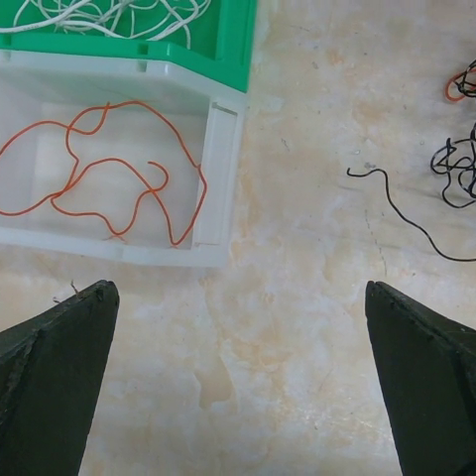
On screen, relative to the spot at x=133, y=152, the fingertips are lower.
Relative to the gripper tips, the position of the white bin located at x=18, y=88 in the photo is higher.
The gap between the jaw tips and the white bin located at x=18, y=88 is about 10 inches.
